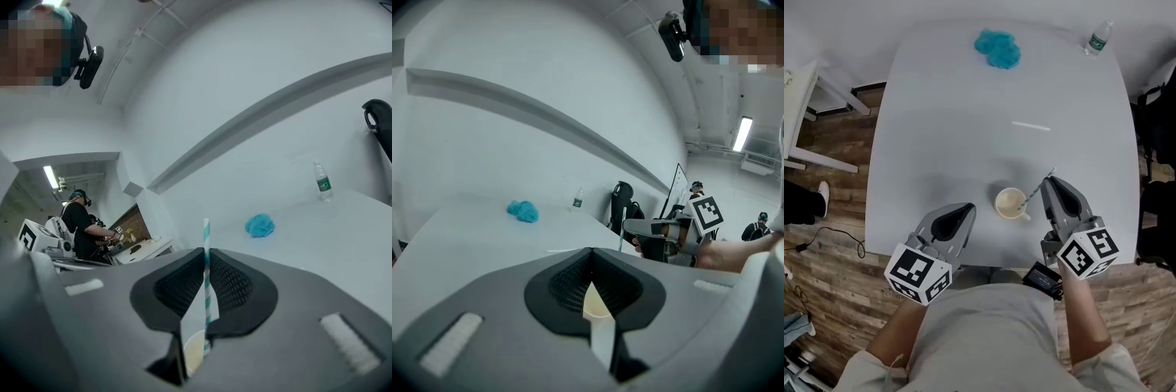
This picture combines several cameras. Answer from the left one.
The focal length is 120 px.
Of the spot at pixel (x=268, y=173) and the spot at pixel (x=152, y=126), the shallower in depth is the spot at pixel (x=268, y=173).
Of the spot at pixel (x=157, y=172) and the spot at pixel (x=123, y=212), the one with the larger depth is the spot at pixel (x=123, y=212).
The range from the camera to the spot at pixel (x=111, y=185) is 8.9ft.
